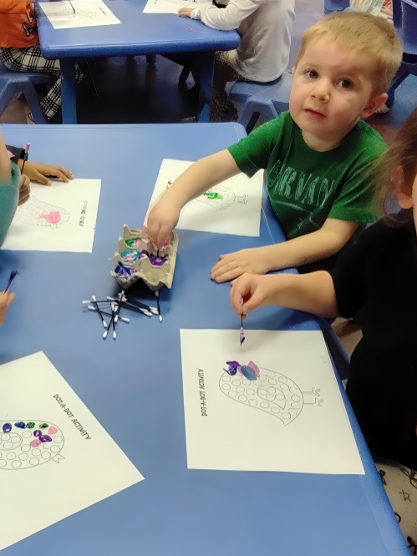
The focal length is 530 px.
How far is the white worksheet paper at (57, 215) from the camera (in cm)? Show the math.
Edges: (1, 248), (100, 180)
Real span ≈ 26.0 cm
Span in the image = √((100 − 1)² + (248 − 180)²) = 120 px
Distance from the camera = focal length × real span / span in the image = 530 × 26.0 / 120 = 114.8 cm
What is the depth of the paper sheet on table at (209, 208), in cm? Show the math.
Edges: (152, 191), (262, 205)
Real span ≈ 25.4 cm
Span in the image = √((262 − 152)² + (205 − 191)²) = 111 px
Distance from the camera = focal length × real span / span in the image = 530 × 25.4 / 111 = 121.3 cm
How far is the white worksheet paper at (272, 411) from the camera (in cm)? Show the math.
Edges: (184, 406), (345, 406)
Real span ≈ 24.1 cm
Span in the image = 345 − 184 = 161 px
Distance from the camera = focal length × real span / span in the image = 530 × 24.1 / 161 = 79.3 cm
